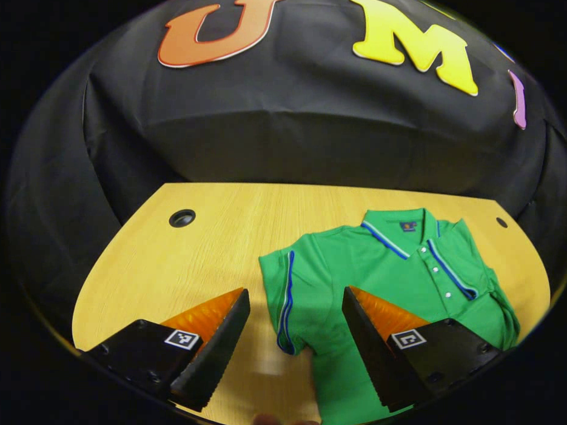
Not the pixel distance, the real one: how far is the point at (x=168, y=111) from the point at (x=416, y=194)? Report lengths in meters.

0.603 meters

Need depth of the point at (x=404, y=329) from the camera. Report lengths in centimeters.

6.9 centimeters

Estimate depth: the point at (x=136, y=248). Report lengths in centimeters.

24.5 centimeters

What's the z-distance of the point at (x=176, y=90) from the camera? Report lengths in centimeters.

27.4 centimeters

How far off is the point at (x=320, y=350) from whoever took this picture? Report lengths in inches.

5.3 inches

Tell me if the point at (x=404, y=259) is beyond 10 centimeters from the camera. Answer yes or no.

Yes

